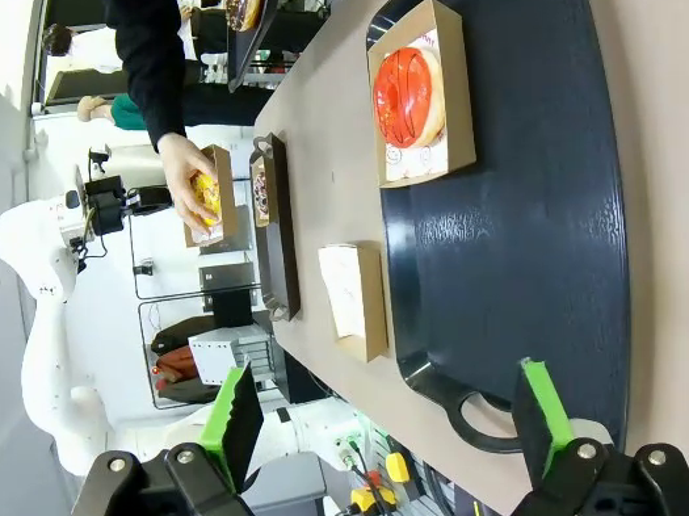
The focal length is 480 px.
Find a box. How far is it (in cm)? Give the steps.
Pixel: (352, 275)
Endpoints: (348, 245), (359, 360)
Size in the image = sqrt((359 - 348)^2 + (360 - 245)^2) = 116 px
Real size: about 15.1 cm
Distance = focal length * real size / size in the image = 480 * 15.1 / 116 = 62.5 cm
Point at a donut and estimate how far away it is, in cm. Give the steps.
Pixel: (407, 84)
Endpoints: (404, 47), (412, 146)
Size in the image = sqrt((412 - 404)^2 + (146 - 47)^2) = 99 px
Real size: about 8.7 cm
Distance = focal length * real size / size in the image = 480 * 8.7 / 99 = 42.2 cm
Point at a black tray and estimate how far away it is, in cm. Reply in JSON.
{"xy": [509, 258], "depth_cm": 34.6}
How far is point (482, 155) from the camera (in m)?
0.36
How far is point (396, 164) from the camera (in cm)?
44.9
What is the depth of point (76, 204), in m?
0.64
